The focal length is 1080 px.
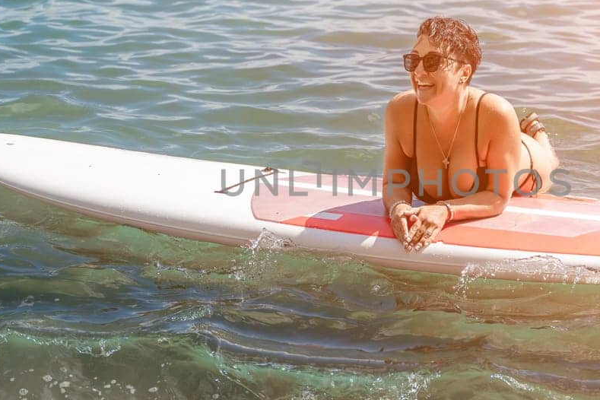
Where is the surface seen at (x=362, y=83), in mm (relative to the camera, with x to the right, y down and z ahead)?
(462, -864, 7935)

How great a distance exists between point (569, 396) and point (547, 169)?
1.73m

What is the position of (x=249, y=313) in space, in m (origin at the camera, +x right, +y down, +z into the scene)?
(-0.22, 0.50, 4.78)

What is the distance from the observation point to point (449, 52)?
4413mm

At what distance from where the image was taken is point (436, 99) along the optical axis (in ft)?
15.1

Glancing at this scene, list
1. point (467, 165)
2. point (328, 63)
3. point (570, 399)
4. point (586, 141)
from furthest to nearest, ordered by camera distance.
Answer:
point (328, 63) → point (586, 141) → point (467, 165) → point (570, 399)

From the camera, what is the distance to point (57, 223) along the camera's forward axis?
19.3 ft

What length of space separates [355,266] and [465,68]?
3.73ft

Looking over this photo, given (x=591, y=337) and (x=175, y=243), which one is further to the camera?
(x=175, y=243)

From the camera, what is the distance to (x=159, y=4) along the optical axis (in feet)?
33.2

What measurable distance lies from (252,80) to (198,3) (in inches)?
93.6

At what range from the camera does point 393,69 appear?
8.29 meters

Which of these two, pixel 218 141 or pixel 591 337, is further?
pixel 218 141

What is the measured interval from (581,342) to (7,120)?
4.52 meters

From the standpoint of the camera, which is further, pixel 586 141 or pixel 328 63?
pixel 328 63

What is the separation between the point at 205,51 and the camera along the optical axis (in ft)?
28.8

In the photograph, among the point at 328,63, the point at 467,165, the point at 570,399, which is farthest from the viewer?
the point at 328,63

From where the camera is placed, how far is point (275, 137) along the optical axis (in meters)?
7.08

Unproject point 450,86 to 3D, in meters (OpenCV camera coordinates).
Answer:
(0.64, -0.48, 4.52)

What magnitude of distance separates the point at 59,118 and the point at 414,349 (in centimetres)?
391

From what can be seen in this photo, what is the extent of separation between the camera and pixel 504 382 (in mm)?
4079

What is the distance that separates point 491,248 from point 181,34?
5079 millimetres

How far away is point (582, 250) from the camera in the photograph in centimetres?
471
